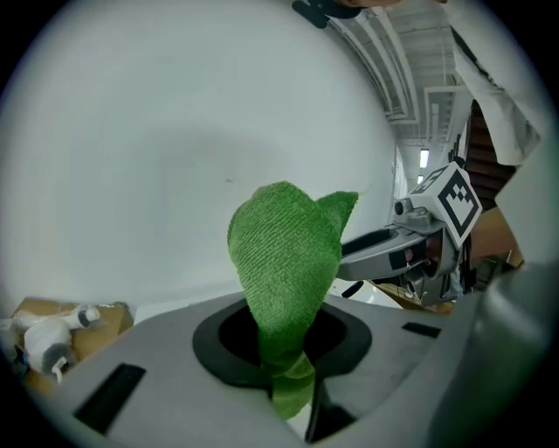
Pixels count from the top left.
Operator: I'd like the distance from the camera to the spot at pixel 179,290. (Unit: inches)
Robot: 14.4 inches
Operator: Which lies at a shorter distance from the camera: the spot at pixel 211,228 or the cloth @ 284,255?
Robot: the cloth @ 284,255
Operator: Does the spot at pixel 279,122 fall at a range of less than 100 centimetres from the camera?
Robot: yes
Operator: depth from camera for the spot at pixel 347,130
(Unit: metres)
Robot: 0.735 metres
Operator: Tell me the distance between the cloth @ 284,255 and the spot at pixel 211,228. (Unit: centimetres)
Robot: 41.6 centimetres
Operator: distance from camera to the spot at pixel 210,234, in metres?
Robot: 0.405 metres
